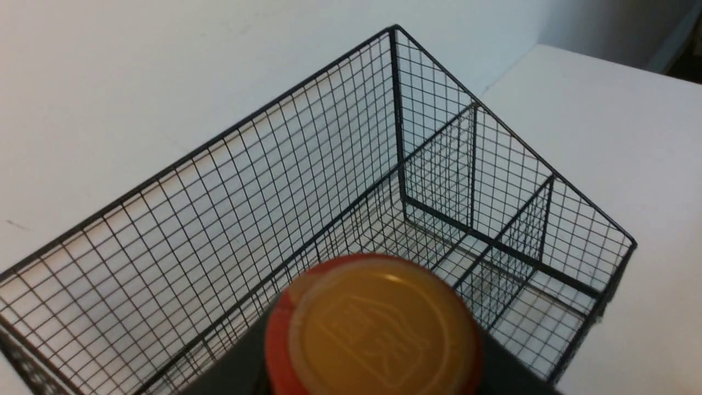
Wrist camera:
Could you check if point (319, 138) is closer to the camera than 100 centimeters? yep
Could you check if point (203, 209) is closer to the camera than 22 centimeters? nope
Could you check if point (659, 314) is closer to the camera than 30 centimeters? nope
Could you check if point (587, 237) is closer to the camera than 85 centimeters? yep
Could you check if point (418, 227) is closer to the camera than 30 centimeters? nope
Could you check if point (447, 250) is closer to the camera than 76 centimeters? yep
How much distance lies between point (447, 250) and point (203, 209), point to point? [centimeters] 27.9 centimeters
